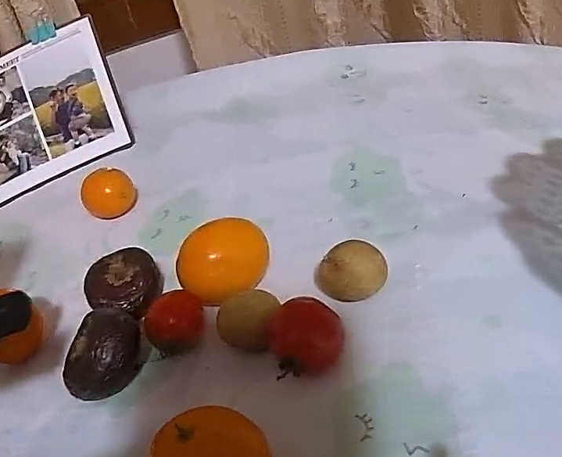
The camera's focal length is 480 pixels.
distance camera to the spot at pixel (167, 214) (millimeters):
309
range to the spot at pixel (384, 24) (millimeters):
723
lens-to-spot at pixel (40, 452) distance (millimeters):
168
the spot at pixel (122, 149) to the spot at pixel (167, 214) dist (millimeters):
169
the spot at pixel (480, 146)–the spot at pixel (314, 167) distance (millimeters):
113
